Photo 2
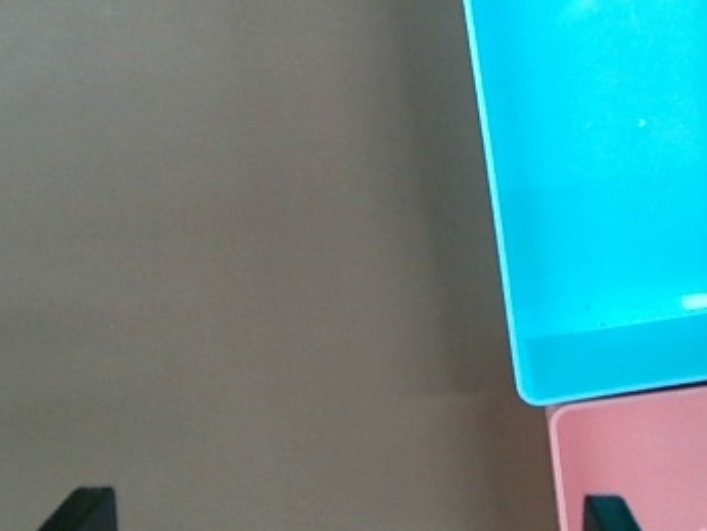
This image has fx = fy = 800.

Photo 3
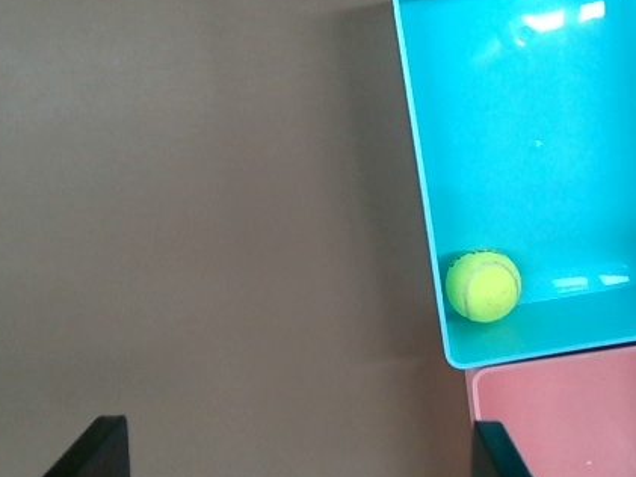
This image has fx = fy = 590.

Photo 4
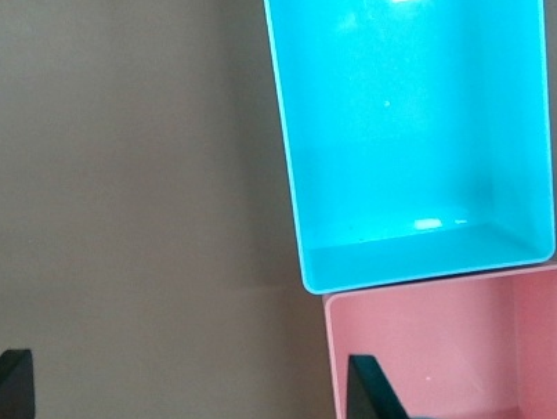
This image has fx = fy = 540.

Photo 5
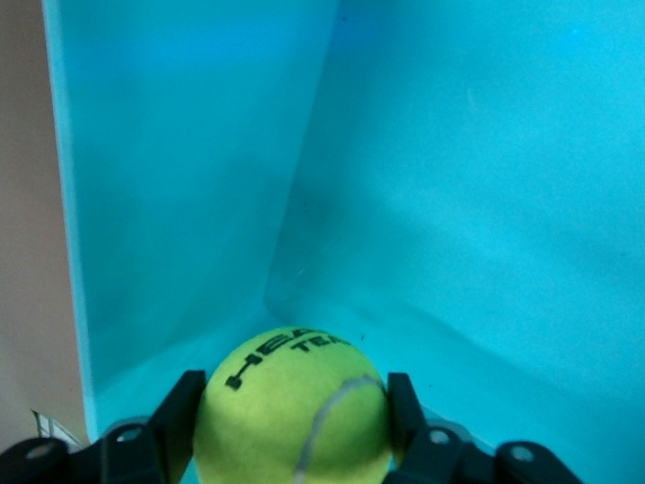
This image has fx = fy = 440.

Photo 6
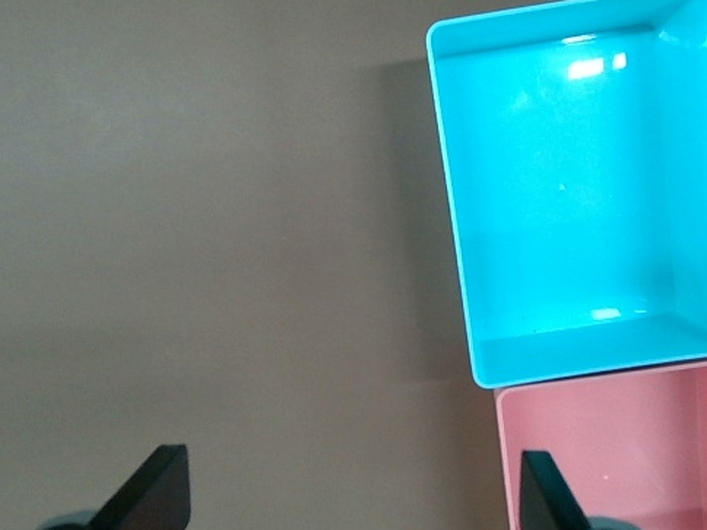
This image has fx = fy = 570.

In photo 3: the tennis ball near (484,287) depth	49.6 cm.
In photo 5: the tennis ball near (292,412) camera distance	12.5 cm.
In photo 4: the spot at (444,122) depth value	59.0 cm.
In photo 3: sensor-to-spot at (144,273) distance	56.6 cm.
